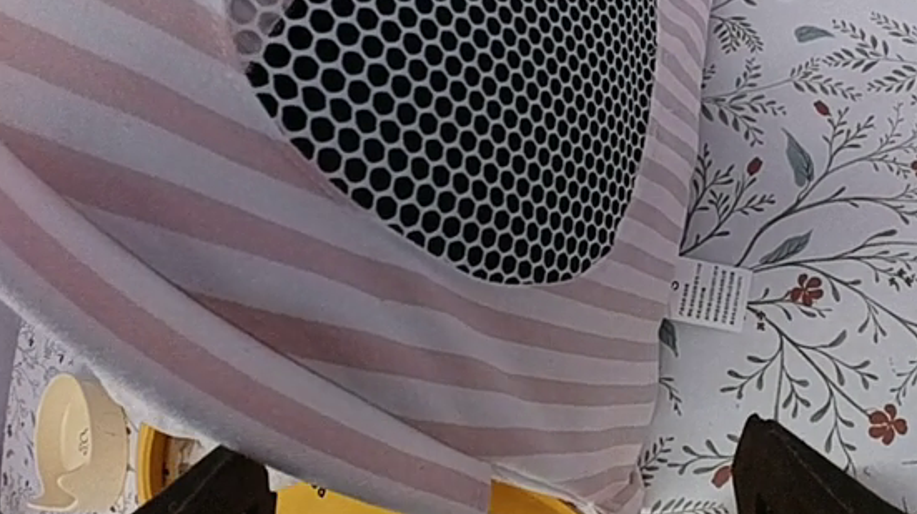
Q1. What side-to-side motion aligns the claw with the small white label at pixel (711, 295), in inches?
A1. 4.0 right

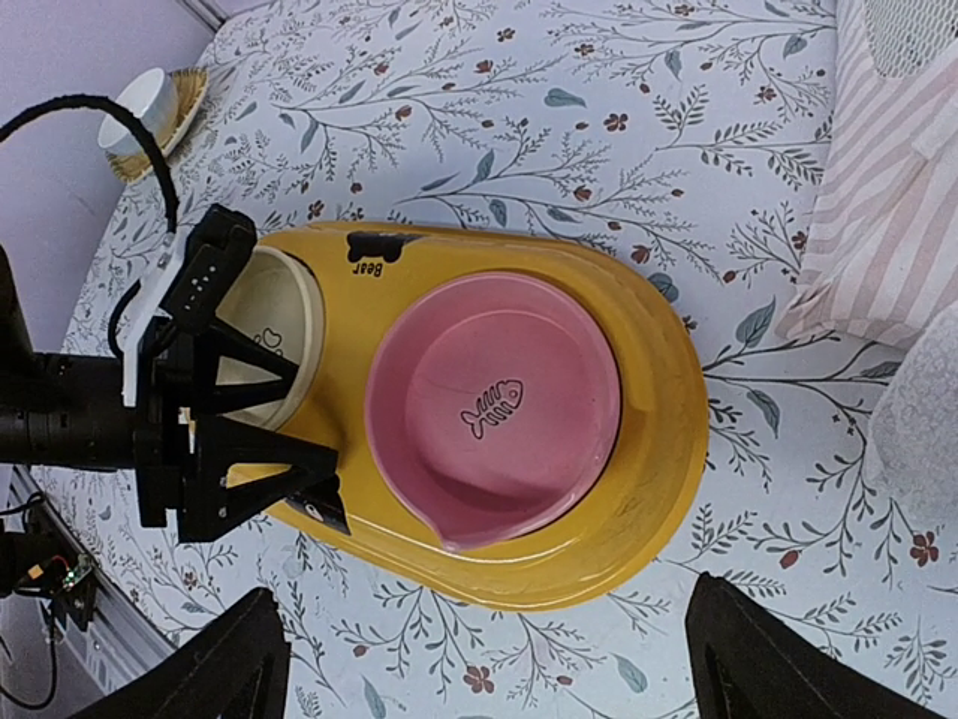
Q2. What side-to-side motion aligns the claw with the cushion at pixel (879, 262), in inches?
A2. 6.3 right

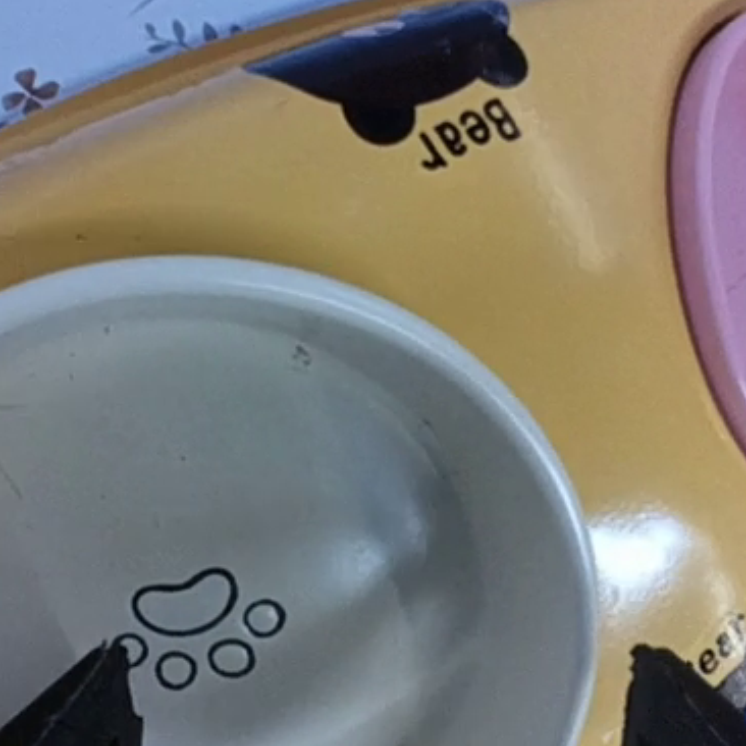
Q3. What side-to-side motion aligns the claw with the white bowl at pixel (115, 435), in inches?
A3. 1.7 left

